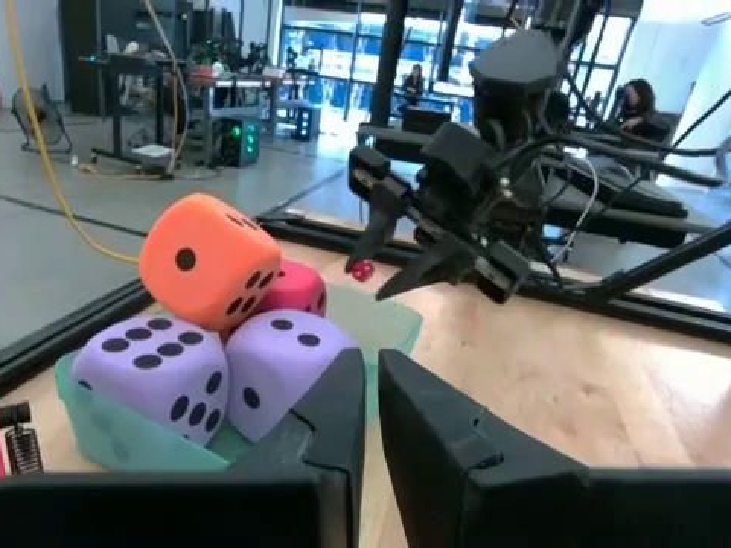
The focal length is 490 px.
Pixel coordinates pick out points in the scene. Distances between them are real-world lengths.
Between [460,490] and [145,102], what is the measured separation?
5243mm

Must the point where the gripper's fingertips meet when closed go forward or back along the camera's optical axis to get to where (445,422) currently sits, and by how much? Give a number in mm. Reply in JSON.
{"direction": "back", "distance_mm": 38}

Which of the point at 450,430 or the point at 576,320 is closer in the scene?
the point at 450,430

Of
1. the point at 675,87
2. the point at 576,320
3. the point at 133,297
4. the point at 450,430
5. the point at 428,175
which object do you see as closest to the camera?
the point at 450,430

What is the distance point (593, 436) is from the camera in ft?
1.446

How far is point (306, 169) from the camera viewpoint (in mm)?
5031

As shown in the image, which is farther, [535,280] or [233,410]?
[535,280]

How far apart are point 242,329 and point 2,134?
5.821 meters

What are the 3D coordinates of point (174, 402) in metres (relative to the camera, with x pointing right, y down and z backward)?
(-0.116, 0.078, -0.290)

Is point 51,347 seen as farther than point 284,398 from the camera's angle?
Yes

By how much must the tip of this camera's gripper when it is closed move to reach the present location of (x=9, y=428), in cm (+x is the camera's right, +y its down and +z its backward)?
(-12.9, 3.5, -5.6)

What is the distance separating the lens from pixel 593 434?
44.3 cm

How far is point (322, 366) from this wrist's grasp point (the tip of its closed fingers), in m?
0.233

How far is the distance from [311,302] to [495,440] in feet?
1.238

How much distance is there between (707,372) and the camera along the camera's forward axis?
1.947ft

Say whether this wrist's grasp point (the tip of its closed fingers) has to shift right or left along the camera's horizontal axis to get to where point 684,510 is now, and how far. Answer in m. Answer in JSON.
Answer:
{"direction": "right", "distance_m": 0.022}

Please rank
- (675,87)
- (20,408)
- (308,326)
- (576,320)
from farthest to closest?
(675,87), (576,320), (308,326), (20,408)

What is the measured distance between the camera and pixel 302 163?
16.837 ft

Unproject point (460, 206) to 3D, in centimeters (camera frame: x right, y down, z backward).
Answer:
(7.6, -5.5, -40.7)

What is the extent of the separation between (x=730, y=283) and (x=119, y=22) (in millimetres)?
4936

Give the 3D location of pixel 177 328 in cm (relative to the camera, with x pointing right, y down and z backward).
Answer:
(-13.0, 3.7, -33.1)

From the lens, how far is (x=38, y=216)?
2.949 m

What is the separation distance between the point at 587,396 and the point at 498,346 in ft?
0.339

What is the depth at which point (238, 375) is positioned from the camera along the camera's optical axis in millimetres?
338

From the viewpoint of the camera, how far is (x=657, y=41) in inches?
171.64

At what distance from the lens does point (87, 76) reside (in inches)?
186.10

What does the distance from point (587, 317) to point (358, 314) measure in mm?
366
